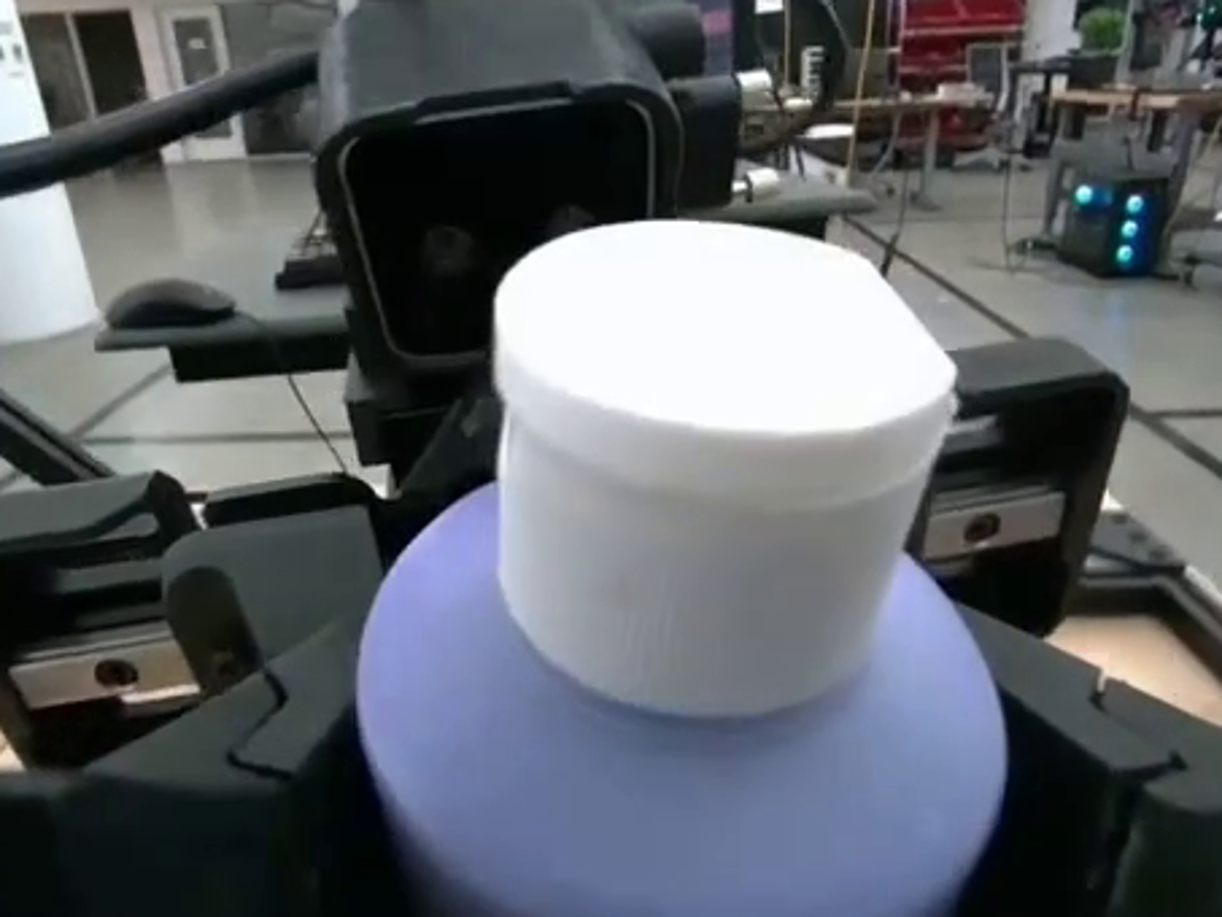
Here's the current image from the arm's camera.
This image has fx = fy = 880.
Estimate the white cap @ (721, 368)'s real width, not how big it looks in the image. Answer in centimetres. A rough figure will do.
Approx. 3 cm
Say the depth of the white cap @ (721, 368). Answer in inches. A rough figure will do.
Approx. 2 in
